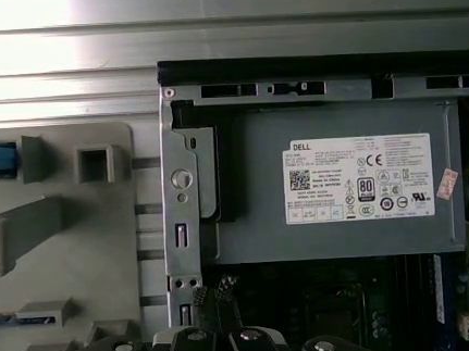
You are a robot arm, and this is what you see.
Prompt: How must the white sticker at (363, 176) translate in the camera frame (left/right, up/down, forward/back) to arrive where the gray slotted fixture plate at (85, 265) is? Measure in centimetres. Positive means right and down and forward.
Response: -17.6, +8.8, +14.3

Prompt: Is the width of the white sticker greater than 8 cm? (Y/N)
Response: N

